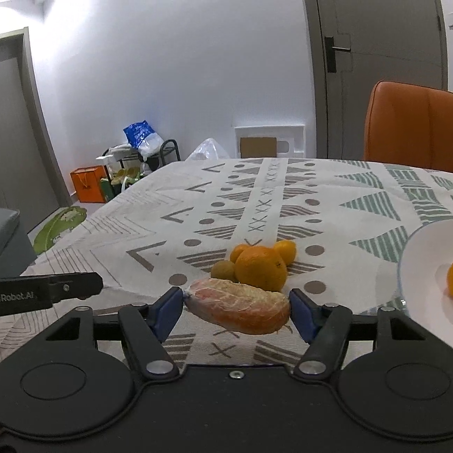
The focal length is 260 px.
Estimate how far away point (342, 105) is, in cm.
136.5
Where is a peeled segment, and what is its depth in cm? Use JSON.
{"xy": [237, 305], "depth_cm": 11.9}
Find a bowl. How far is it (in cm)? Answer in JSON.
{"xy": [420, 244], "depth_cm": 18.4}
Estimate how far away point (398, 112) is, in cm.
53.5
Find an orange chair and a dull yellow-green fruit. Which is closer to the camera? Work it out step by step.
Orange chair: pixel (428, 129), depth ≈ 54.6 cm
Dull yellow-green fruit: pixel (224, 270), depth ≈ 21.6 cm
Depths: 21.6 < 54.6
Closer to the camera: dull yellow-green fruit
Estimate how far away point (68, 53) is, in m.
1.570
